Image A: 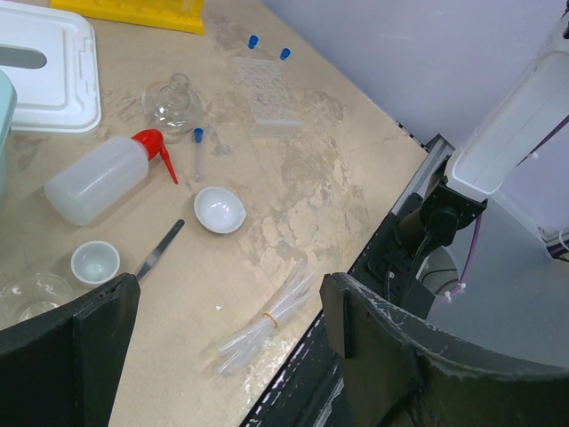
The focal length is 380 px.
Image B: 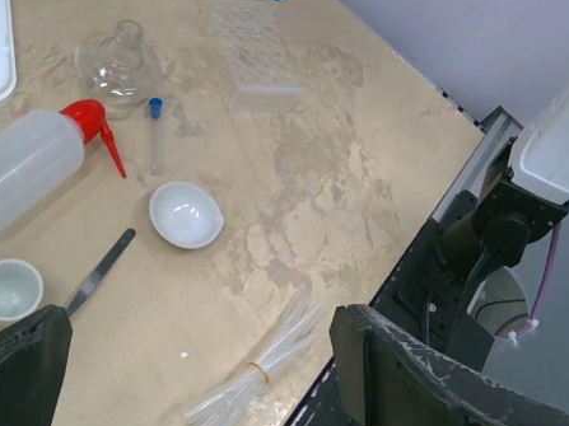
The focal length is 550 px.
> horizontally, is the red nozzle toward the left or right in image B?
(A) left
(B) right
(A) left
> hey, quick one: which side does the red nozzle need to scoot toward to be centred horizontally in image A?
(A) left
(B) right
(B) right
